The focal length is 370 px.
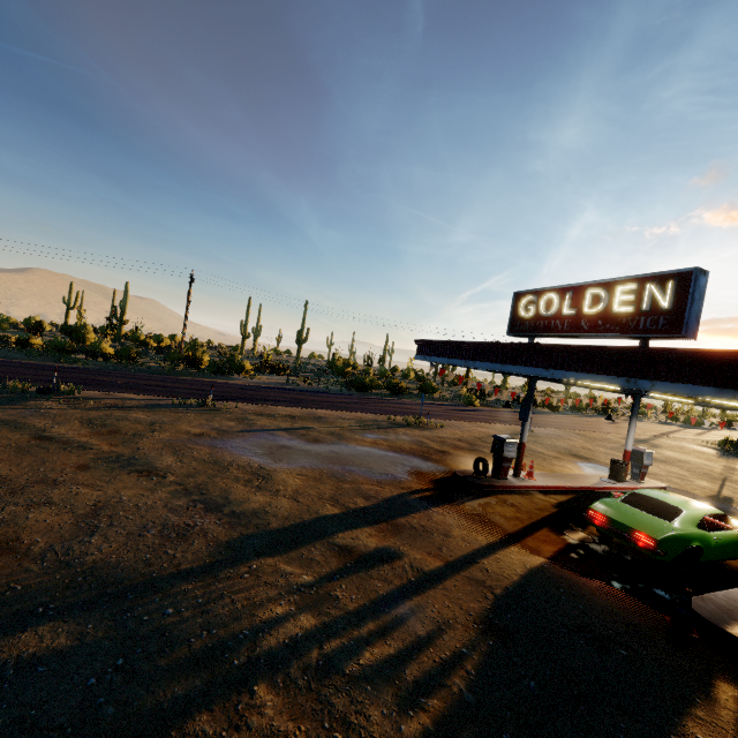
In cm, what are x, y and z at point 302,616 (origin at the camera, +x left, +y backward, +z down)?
(96, -533, 357)

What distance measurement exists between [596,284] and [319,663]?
35.1 feet

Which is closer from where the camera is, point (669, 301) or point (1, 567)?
point (1, 567)

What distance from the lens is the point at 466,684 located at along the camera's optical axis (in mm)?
4641

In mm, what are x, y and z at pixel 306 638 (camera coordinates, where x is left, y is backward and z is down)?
(839, -4926, 3594)

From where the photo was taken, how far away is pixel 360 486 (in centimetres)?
1094

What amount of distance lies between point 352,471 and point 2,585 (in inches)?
332

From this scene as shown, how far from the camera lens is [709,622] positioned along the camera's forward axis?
643 cm

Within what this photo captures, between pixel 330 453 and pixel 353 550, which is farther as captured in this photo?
pixel 330 453

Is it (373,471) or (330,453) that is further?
(330,453)

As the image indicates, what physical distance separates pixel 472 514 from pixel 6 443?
13.0 meters

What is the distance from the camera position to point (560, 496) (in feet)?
43.2

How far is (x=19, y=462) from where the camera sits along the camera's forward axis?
9.11m

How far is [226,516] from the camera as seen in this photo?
7.91 meters

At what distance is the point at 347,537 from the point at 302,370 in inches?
1706

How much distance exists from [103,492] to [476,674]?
8.11 meters

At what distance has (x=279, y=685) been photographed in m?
4.23

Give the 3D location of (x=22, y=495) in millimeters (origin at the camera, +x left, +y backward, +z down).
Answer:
(7146, -7609, 2604)

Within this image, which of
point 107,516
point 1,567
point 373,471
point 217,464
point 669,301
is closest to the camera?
point 1,567

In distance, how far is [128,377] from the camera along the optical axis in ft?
75.7

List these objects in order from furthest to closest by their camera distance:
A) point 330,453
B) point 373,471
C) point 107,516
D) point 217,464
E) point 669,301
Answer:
point 330,453, point 373,471, point 217,464, point 669,301, point 107,516

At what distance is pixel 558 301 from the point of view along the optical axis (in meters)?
11.2

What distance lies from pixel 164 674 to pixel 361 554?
373 cm
